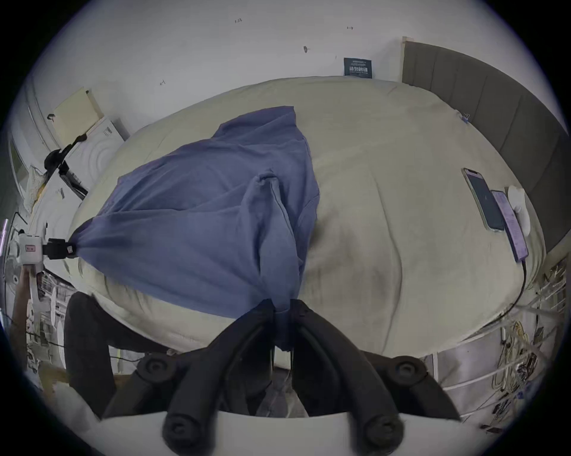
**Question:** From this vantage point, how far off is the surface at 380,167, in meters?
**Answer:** around 0.228 metres

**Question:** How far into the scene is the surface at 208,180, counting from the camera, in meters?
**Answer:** around 0.266 metres

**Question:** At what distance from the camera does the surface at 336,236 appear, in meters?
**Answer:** around 0.187 metres

